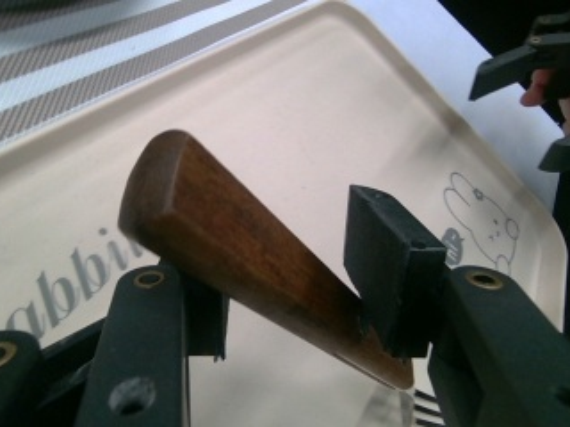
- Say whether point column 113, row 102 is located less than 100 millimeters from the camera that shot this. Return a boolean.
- false
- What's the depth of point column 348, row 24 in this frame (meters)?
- ~0.311 meters
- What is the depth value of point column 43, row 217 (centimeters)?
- ~13.1 centimeters
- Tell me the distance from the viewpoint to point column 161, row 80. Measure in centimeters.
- ~17.7 centimeters
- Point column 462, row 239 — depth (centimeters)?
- ~26.8 centimeters
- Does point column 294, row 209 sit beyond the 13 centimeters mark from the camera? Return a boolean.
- true
